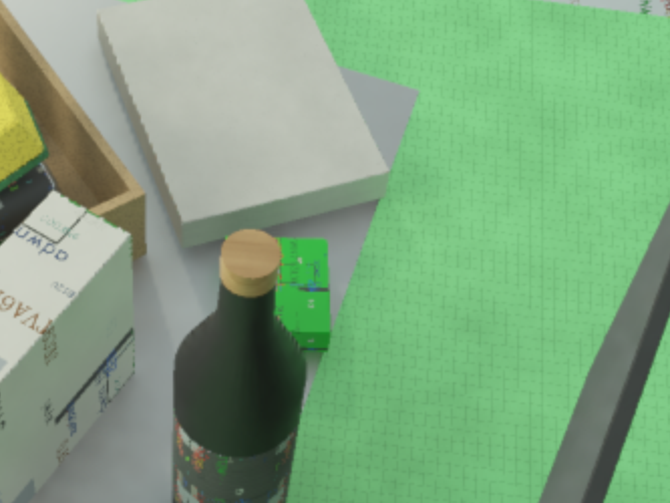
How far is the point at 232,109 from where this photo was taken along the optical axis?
1.146 metres

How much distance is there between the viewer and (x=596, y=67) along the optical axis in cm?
125.7

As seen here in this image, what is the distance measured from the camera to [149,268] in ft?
3.589

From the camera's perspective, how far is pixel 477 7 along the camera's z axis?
128.4 centimetres

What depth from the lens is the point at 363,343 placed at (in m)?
1.076

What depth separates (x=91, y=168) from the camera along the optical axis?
1.097 m

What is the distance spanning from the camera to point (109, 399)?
102.1 centimetres

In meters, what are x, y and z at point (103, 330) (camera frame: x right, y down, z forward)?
(-0.148, 0.051, 0.945)

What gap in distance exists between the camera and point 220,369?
798 millimetres
